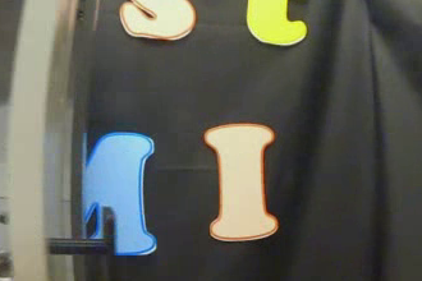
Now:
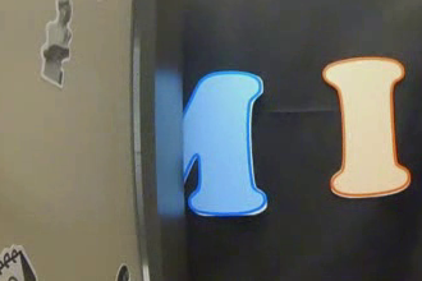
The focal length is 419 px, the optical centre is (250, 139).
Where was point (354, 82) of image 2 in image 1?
[231, 144]
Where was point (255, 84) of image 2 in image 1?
[146, 145]
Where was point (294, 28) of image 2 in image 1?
[182, 96]
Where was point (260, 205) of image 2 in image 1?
[150, 246]
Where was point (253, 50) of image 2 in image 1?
[146, 114]
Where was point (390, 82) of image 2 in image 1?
[262, 145]
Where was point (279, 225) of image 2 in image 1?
[166, 263]
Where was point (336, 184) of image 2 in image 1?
[215, 229]
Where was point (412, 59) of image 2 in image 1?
[281, 125]
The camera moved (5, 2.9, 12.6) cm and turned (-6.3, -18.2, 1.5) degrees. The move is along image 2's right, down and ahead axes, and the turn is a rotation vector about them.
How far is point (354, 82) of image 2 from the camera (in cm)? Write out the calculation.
Same point in image 1: (231, 144)
Lens distortion: too large to triangulate
Estimated depth ≈ 71.8 cm
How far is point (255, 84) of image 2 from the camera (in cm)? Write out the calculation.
Same point in image 1: (146, 145)
Lens distortion: too large to triangulate
Estimated depth ≈ 69.2 cm
